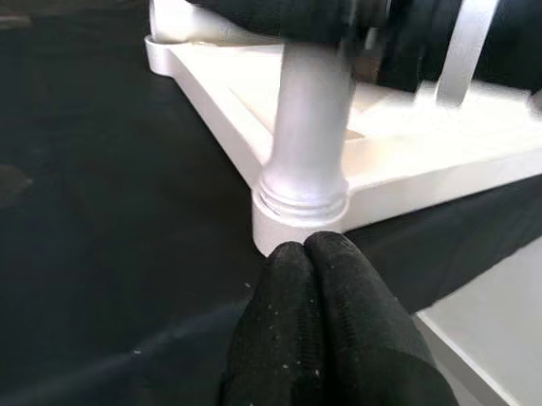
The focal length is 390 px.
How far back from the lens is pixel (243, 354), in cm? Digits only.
6.1

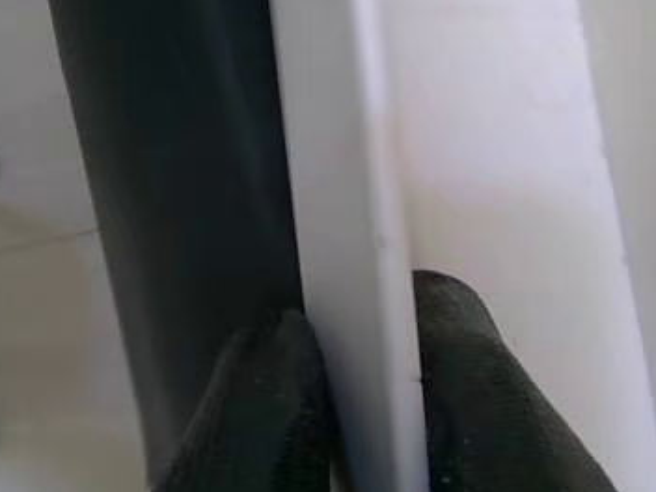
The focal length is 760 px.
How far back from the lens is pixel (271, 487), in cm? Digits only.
6.1

